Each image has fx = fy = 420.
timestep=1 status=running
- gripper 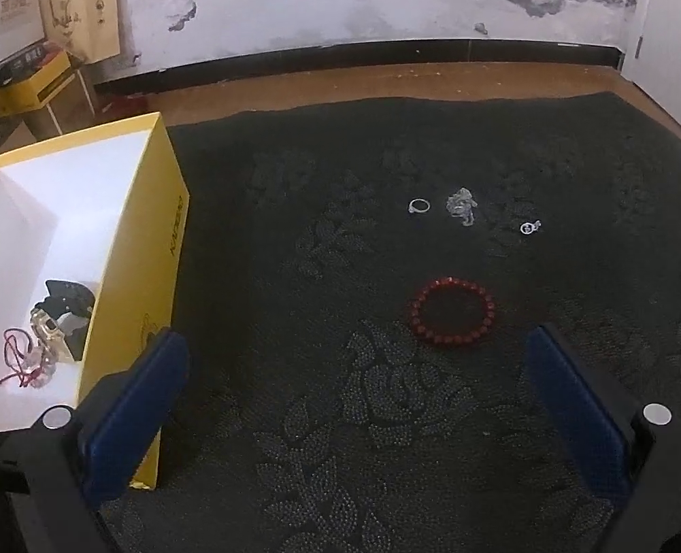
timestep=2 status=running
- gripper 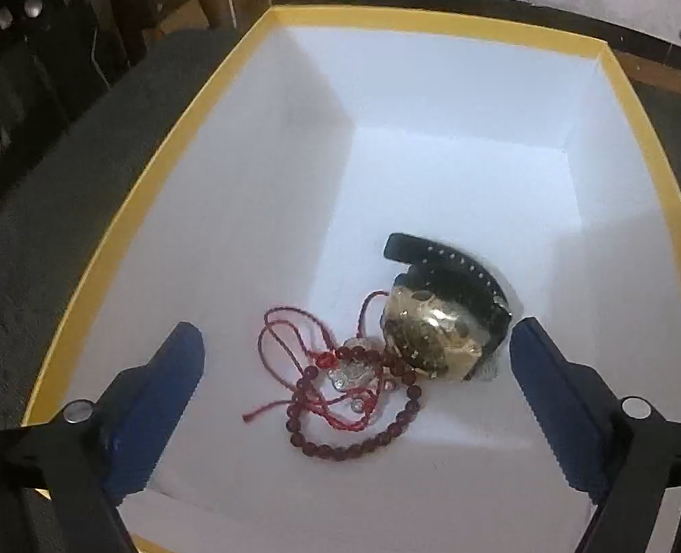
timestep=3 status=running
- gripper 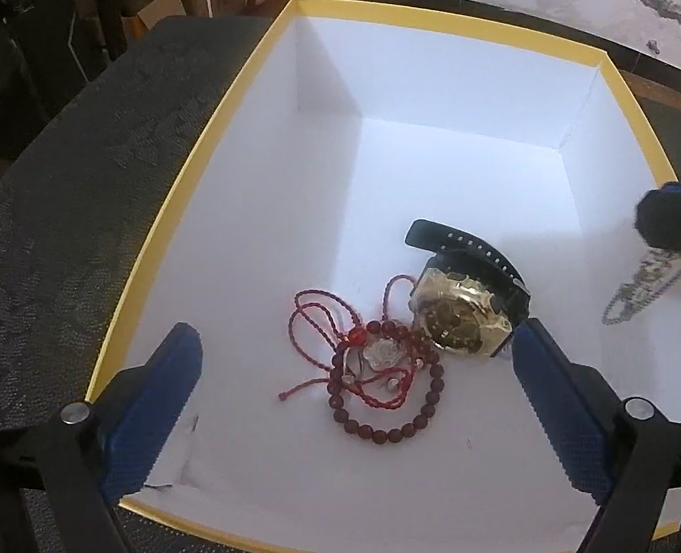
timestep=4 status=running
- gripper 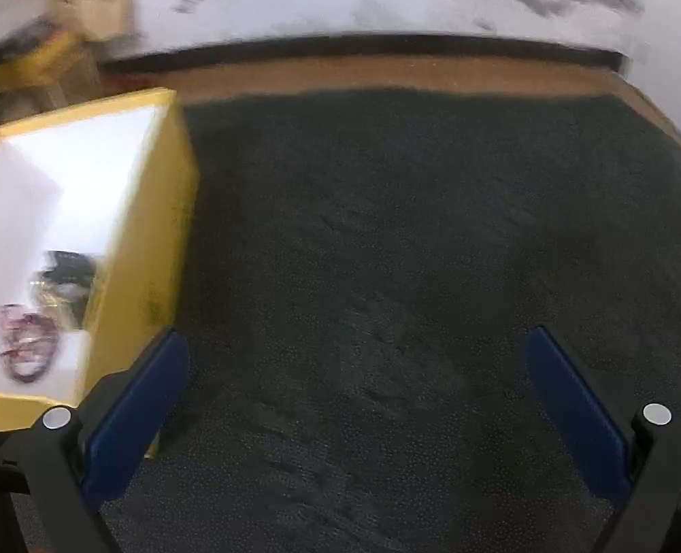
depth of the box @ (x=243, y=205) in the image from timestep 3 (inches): 8.7
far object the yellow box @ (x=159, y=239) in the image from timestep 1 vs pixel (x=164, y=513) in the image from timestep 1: yellow box @ (x=159, y=239) in the image from timestep 1
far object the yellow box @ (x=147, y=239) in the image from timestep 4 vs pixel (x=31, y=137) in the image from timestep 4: pixel (x=31, y=137) in the image from timestep 4
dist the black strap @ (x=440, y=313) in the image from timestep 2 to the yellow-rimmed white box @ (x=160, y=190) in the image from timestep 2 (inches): 5.5
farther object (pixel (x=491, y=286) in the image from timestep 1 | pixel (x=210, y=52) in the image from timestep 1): pixel (x=210, y=52) in the image from timestep 1
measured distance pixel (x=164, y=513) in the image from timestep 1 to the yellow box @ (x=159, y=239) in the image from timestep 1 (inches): 8.6
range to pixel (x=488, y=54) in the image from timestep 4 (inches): 60.5
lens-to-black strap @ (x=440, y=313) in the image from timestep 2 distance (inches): 7.4
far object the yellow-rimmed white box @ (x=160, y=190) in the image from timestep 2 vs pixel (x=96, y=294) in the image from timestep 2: yellow-rimmed white box @ (x=160, y=190) in the image from timestep 2
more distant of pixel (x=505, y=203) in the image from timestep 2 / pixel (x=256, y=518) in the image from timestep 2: pixel (x=505, y=203) in the image from timestep 2
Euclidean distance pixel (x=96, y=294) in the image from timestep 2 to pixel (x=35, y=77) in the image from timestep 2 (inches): 36.0
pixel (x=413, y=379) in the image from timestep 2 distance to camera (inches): 8.6
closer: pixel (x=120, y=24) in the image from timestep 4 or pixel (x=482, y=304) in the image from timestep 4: pixel (x=482, y=304) in the image from timestep 4
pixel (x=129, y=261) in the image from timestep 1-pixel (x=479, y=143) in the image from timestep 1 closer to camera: pixel (x=129, y=261) in the image from timestep 1
